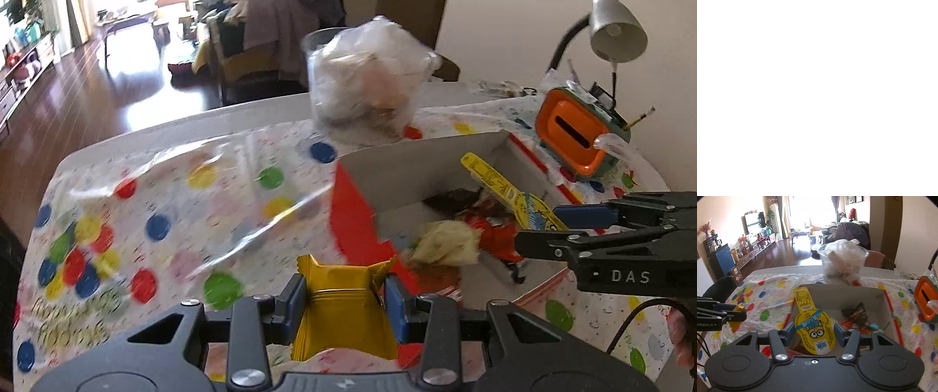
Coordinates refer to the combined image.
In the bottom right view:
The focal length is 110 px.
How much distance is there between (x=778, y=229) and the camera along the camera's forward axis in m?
3.85

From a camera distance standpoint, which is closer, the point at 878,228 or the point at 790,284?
the point at 790,284

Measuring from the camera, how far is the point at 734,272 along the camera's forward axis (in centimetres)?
191.3

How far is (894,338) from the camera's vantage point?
211mm

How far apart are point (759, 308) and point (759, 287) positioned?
0.551 feet

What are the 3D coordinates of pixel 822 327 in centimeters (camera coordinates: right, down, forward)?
(0.9, 3.7, 14.5)

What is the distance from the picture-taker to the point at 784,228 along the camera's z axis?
4.03m

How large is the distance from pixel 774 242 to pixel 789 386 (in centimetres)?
505.5

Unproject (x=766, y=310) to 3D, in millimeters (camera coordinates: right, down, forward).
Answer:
(-203, 47, 433)

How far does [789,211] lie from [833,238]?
3.50 metres

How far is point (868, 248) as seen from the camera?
1.74 metres

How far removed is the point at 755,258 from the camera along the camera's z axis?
9.931ft

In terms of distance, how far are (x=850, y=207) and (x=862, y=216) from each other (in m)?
1.25

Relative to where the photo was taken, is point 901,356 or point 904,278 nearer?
point 901,356

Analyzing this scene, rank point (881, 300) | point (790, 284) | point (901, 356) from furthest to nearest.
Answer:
point (790, 284) → point (881, 300) → point (901, 356)

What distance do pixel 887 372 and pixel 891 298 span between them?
50.0 centimetres

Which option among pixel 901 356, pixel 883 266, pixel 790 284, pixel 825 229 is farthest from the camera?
pixel 825 229

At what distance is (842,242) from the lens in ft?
1.35

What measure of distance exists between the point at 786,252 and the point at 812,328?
11.226ft

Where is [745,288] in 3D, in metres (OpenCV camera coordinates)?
(-0.395, -0.056, 0.546)

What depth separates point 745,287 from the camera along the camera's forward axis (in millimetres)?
558

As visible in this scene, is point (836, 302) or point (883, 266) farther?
point (883, 266)

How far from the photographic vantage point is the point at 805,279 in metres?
0.57
